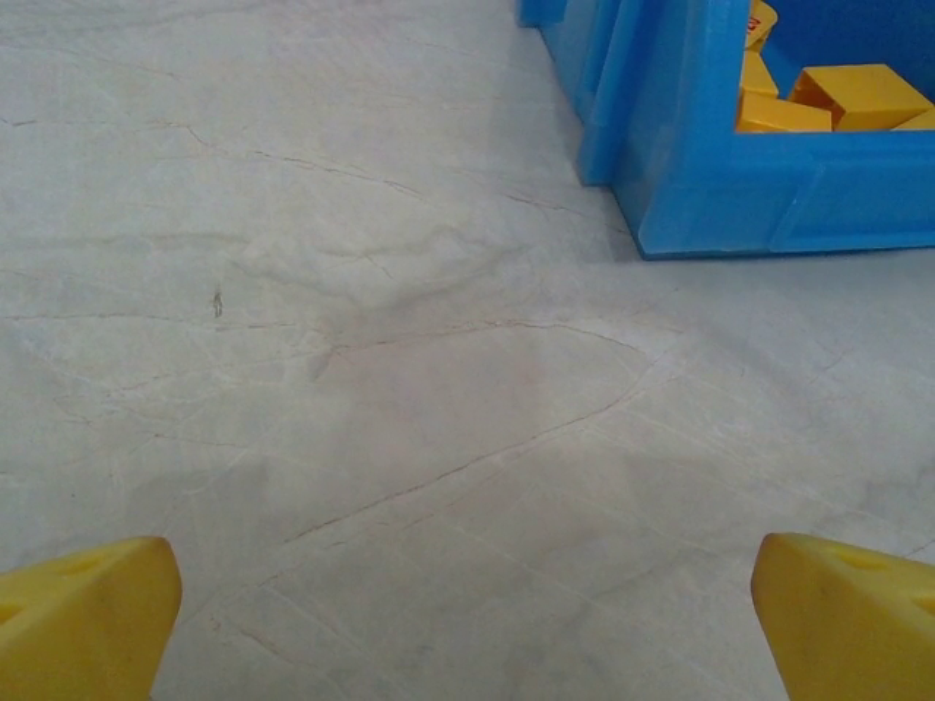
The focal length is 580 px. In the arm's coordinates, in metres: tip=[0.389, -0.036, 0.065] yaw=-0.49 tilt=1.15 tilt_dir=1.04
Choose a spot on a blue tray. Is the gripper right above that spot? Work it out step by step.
Blue tray: pixel (760, 192)
Spot straight below the gripper: (447, 639)
Offset right in the image ≈ 0.083 m
Offset up in the image ≈ 0.103 m
Image right, in the arm's axes = (cos(yaw), sin(yaw)) = (cos(-0.49), sin(-0.49)) = (0.882, -0.471)
Image up, in the arm's axes = (-sin(yaw), cos(yaw)) = (0.471, 0.882)
Move = offset right × image right + offset up × image up = 0.083 × (0.882, -0.471) + 0.103 × (0.471, 0.882) = (0.122, 0.052) m
Goal = tip + move = (0.389, -0.036) + (0.122, 0.052) = (0.511, 0.016) m
Distance to move = √(0.122² + 0.052²) = 0.133 m
Lined up (within 0.02 m)? 0.133 ≥ 0.02, so no
